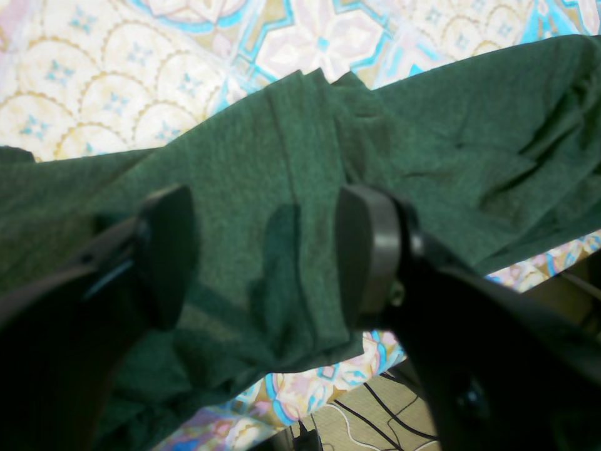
[INFO] camera distance difference the spot at (x=558, y=23) vs the spot at (x=272, y=160): 4 inches
[INFO] camera distance difference the spot at (x=574, y=174) vs the spot at (x=322, y=115): 3 inches
[INFO] camera distance difference the spot at (x=221, y=38) vs the spot at (x=48, y=248): 2 inches
[INFO] estimated depth of the spot at (x=91, y=211): 6 inches
[INFO] the spot at (x=574, y=174) distance from the spot at (x=221, y=38): 10 inches
